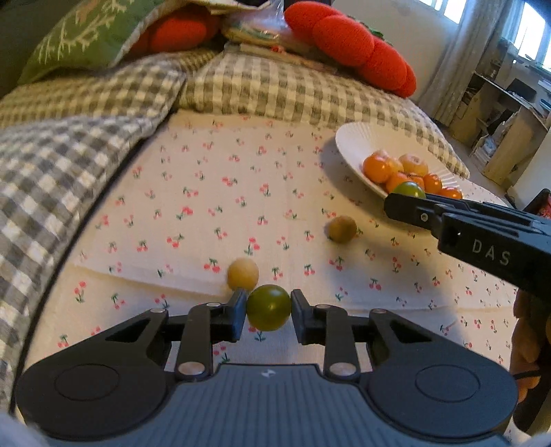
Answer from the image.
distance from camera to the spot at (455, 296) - 0.235 m
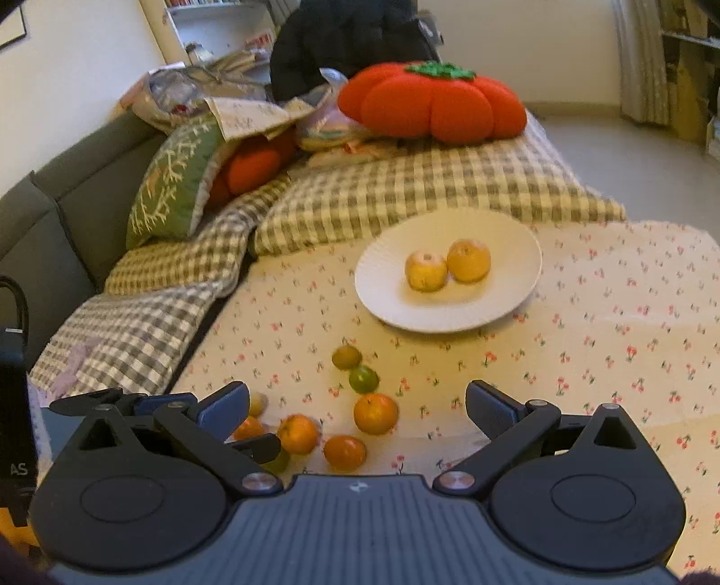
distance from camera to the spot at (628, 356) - 0.245 m
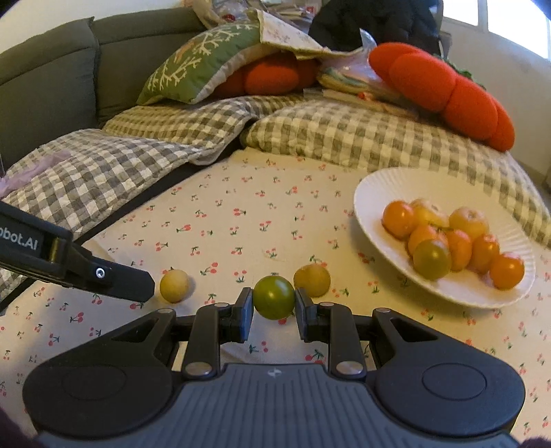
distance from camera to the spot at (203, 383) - 0.051 m
